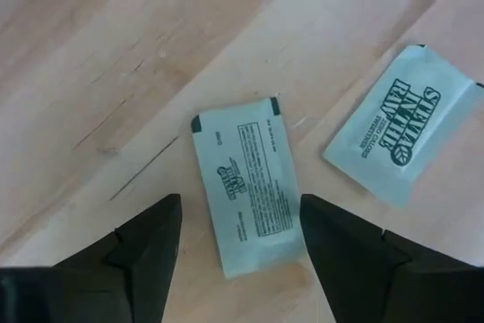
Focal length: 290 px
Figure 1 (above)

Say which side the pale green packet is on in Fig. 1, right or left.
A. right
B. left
A

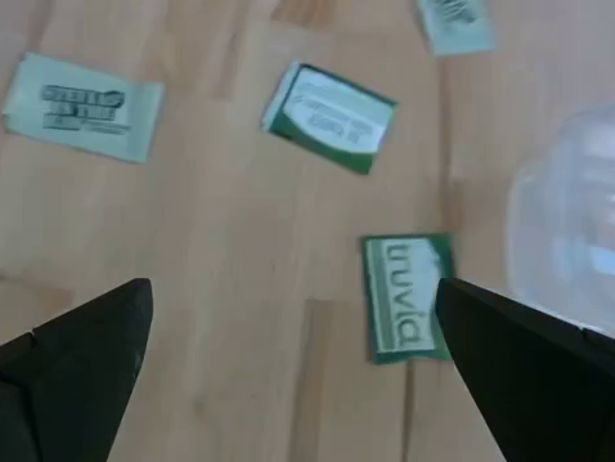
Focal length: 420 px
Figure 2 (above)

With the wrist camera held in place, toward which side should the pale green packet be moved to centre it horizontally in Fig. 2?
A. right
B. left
A

